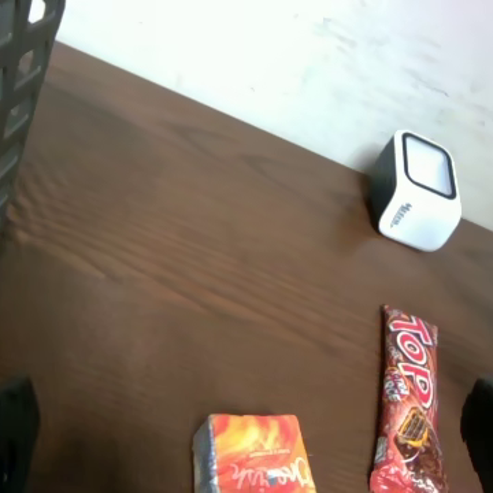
I'm curious how wide the white barcode scanner is. 12.0 cm
Tell me which of the orange box and the white barcode scanner is more distant from the lens. The white barcode scanner
Camera distance of the red chocolate bar wrapper? 26.6 cm
